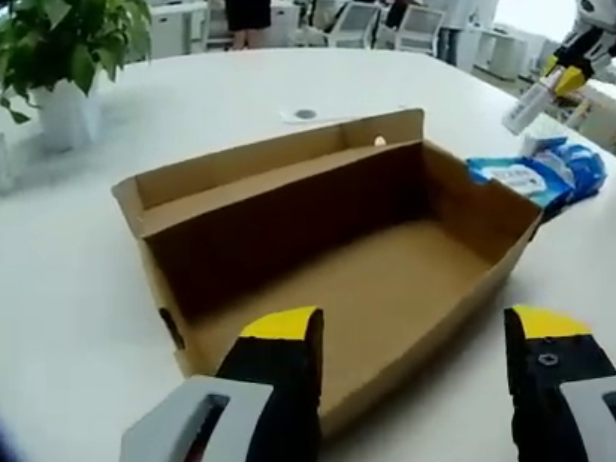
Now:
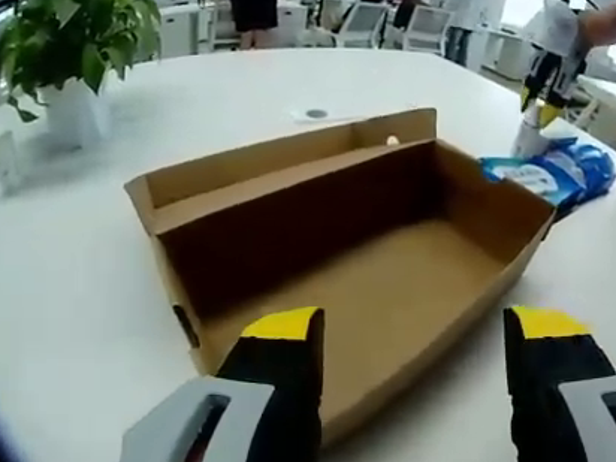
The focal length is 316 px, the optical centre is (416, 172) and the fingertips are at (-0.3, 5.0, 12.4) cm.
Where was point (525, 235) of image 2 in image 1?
[512, 236]
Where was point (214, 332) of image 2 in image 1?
[201, 333]
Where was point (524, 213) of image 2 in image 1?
[510, 214]
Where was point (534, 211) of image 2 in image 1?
[521, 212]
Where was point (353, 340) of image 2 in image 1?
[340, 340]
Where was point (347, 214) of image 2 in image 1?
[334, 215]
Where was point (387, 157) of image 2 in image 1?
[375, 158]
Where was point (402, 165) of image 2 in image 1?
[390, 166]
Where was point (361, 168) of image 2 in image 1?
[348, 169]
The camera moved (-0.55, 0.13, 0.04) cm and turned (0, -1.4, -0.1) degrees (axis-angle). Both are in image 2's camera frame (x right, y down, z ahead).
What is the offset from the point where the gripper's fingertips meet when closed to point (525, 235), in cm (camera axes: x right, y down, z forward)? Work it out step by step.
Same point in image 1: (512, 236)
Lens distortion: small
With the camera's turn undone = (512, 236) rotated by (0, 1.4, 0.1) degrees = (520, 237)
Disparity in x = 520 − 525 = -5 px, too small to triangulate
Estimated depth ≈ 29.7 cm
Right of the camera ≈ 10.8 cm
Down from the camera ≈ 6.3 cm
Offset = (right, down, depth) − fingertips = (10.8, 6.3, 29.7) − (-0.3, 5.0, 12.4) = (11.1, 1.3, 17.3) cm
Would the fingertips close on that exact spot? no
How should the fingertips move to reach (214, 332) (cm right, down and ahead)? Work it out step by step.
Same point in image 1: (201, 333)
Lens distortion: too large to triangulate
Estimated depth ≈ 18.4 cm
Right of the camera ≈ -15.7 cm
Down from the camera ≈ 12.4 cm
Offset = (right, down, depth) − fingertips = (-15.7, 12.4, 18.4) − (-0.3, 5.0, 12.4) = (-15.4, 7.4, 6.0) cm
Would the fingertips close on that exact spot? no
